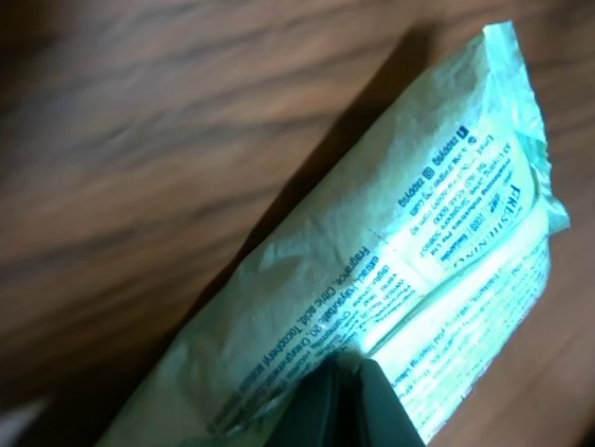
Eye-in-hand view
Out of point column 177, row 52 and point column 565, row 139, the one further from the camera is point column 565, row 139.
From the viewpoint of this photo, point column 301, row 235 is 8.5 centimetres away.
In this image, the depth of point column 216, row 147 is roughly 7.6 centimetres.
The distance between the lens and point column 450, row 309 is 10.0 centimetres.
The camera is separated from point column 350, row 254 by 8.4 centimetres.
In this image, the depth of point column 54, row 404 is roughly 8.0 centimetres.
